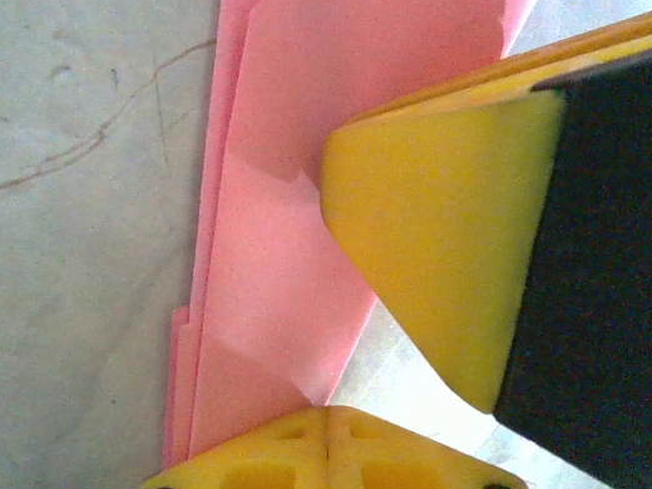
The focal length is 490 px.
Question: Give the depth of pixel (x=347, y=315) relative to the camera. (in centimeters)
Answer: 9.1

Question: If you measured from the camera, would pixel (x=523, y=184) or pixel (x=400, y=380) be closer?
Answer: pixel (x=523, y=184)

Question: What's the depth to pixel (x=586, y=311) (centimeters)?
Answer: 4.3

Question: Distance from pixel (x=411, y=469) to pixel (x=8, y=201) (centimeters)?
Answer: 6.2

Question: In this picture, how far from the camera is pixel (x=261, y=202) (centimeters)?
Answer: 7.4

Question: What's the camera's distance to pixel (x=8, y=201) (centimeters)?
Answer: 5.3

